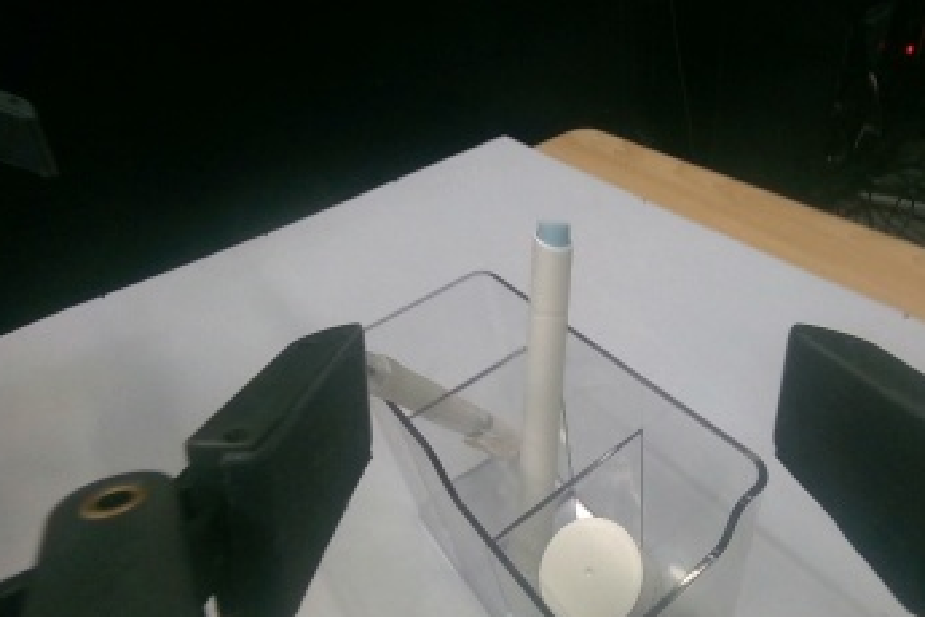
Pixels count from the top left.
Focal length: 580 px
Operator: What distance is the white cylinder located at (591, 570) from the camera at, in mm? Number only.
Robot: 142
Operator: How broad is the white cylinder located at (591, 570), in mm? Number only.
Robot: 26
